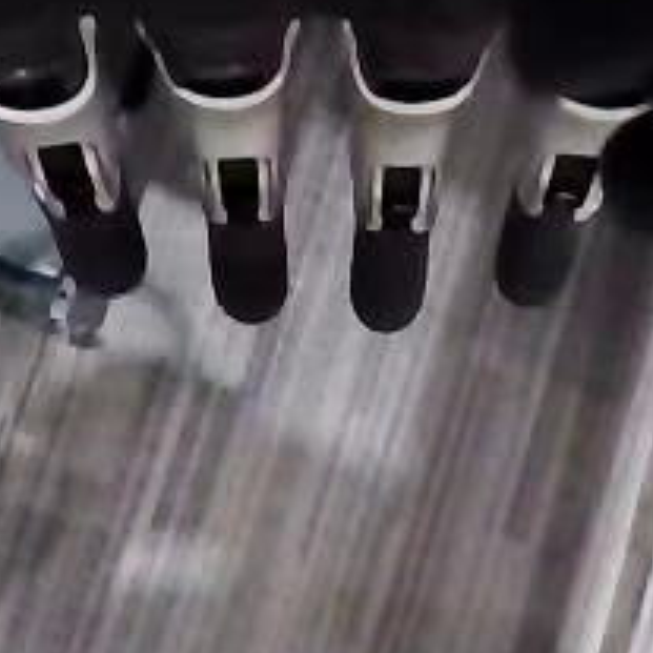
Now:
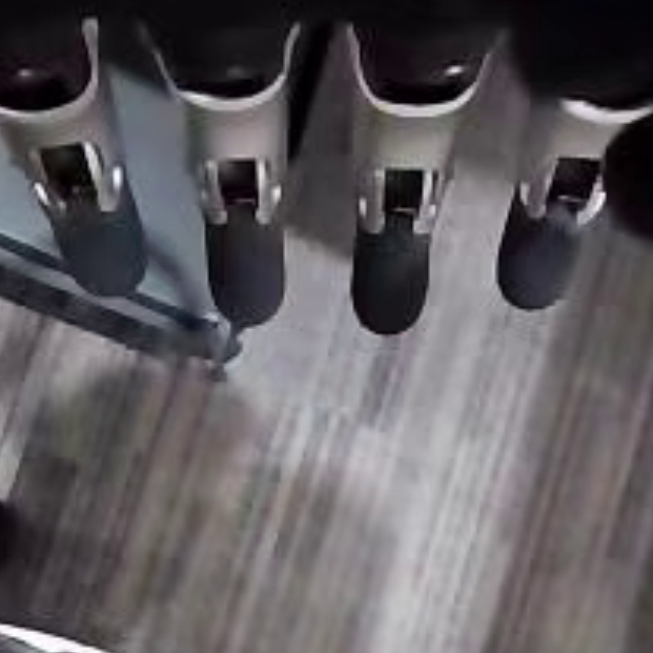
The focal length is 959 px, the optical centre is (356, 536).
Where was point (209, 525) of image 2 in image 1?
[81, 496]
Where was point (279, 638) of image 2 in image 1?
[155, 615]
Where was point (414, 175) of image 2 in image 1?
on the gripper
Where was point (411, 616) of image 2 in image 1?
[297, 594]
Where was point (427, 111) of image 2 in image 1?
on the gripper
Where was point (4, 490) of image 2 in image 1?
out of view
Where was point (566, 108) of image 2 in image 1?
on the gripper
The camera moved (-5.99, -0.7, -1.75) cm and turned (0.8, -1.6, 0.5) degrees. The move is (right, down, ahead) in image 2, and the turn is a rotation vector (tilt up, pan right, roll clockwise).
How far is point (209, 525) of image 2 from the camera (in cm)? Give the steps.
In image 1: (81, 496)
Lens distortion: small
Without the rotation = (81, 496) rotated by (-0.8, 1.6, -0.5) degrees = (110, 512)
Disparity in x = 110 - 209 = -99 px
Pixels from centre = 110 - 356 = -246 px
Depth = (focal length * move right - pixels from centre * move ahead) / disparity = (959 * (-5.99) - (-246) * (-1.75)) / (-99) = (-5744.41 - 430.5) / (-99) = -6174.91 / (-99) = 62.4 cm
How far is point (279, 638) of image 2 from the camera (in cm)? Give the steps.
In image 1: (155, 615)
Lens distortion: small
Without the rotation = (155, 615) rotated by (-0.8, 1.6, -0.5) degrees = (183, 630)
Disparity in x = 183 - 279 = -96 px
Pixels from centre = 183 - 356 = -173 px
Depth = (focal length * move right - pixels from centre * move ahead) / disparity = (959 * (-5.99) - (-173) * (-1.75)) / (-96) = (-5744.41 - 302.75) / (-96) = -6047.16 / (-96) = 63.0 cm
